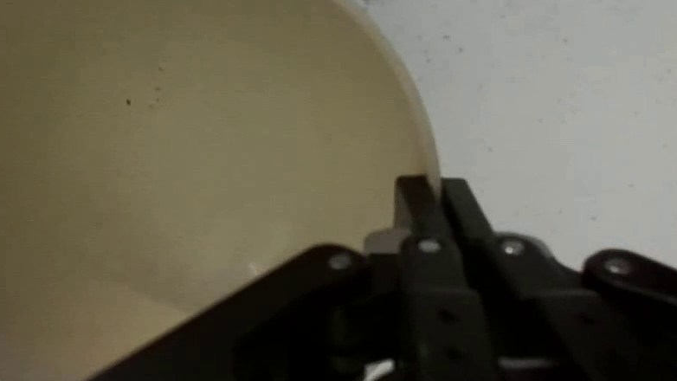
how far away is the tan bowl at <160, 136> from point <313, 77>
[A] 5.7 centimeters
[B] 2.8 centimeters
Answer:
A
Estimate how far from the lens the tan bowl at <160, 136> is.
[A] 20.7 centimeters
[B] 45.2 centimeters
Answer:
A
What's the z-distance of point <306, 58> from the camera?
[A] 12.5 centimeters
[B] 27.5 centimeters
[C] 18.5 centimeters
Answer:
C
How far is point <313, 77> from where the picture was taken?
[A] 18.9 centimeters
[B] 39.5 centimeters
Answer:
A
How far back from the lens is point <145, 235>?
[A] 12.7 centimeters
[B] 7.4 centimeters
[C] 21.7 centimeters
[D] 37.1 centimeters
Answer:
C
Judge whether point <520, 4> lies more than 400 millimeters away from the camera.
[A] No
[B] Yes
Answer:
A
